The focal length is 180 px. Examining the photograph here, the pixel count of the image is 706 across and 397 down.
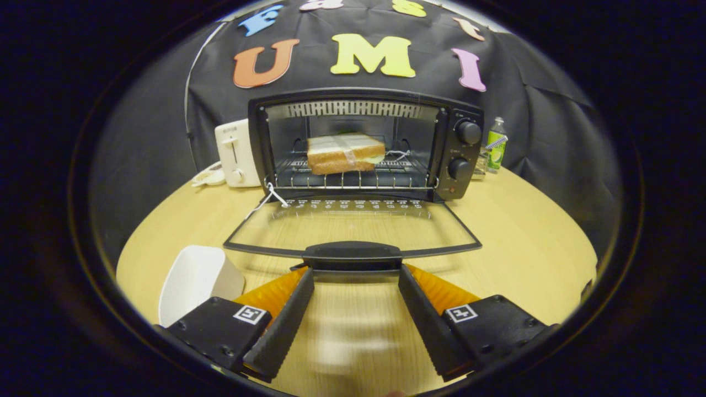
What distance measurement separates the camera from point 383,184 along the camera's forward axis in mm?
274

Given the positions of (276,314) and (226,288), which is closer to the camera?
(276,314)

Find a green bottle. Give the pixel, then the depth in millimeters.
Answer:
(498, 150), 371 millimeters

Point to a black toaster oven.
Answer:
[363,145]

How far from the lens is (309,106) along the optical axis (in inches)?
7.60

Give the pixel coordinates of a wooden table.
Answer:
(524, 243)

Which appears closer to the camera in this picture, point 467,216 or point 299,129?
point 467,216

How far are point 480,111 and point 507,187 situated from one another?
0.300 m

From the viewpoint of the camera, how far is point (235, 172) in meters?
0.281

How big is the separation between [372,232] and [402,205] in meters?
0.087

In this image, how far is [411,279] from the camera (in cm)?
11.7

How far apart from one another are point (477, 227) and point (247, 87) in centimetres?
89.2

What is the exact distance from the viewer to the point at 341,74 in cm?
49.5

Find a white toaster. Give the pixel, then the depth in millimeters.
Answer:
(236, 153), 262 millimeters

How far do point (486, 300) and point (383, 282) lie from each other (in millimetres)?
109

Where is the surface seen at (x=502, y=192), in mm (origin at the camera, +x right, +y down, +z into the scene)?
(354, -28, 325)

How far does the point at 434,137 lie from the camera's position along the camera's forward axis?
218 millimetres

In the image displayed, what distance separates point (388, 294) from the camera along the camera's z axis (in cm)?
14.5

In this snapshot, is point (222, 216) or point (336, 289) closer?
point (336, 289)

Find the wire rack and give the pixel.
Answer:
(353,177)

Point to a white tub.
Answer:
(196, 281)

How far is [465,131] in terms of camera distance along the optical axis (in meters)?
0.182

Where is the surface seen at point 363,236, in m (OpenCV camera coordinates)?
(0.007, 0.050, 0.219)
